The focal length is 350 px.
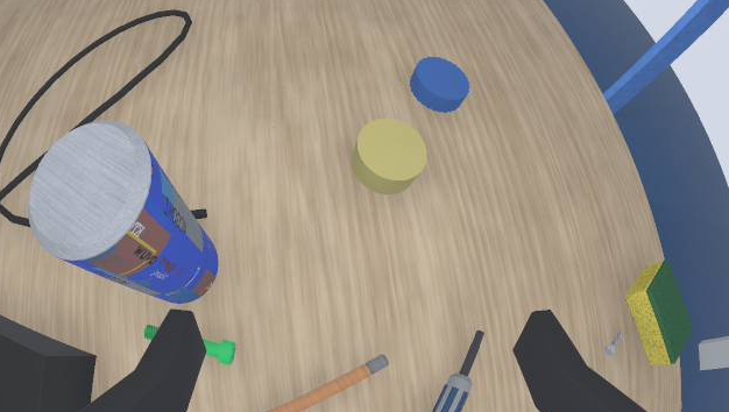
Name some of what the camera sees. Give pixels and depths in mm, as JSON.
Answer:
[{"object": "pen", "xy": [296, 404], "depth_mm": 185}, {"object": "can", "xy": [119, 214], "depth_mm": 87}, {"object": "bolt", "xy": [212, 348], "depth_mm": 182}, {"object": "box", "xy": [0, 382], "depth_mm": 97}, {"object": "cylinder", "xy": [388, 156], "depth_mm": 244}, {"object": "cap", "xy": [439, 84], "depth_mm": 290}]

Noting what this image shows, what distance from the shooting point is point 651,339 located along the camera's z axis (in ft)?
0.828

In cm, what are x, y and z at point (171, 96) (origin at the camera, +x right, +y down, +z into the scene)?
(-16.1, -9.6, 25.3)

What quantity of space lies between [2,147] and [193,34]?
0.725 ft

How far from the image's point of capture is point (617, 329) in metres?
0.264

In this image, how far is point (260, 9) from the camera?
31.1cm

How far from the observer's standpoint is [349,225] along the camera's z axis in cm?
24.4

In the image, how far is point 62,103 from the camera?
0.228 meters

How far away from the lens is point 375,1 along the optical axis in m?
0.350

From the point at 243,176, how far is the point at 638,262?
404 millimetres

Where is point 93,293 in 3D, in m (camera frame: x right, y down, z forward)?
(-0.186, 0.060, 0.184)

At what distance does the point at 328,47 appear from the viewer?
306mm

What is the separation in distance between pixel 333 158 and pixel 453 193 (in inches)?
3.87

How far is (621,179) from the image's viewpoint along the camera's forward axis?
0.337 m

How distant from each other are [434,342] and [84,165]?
225 millimetres
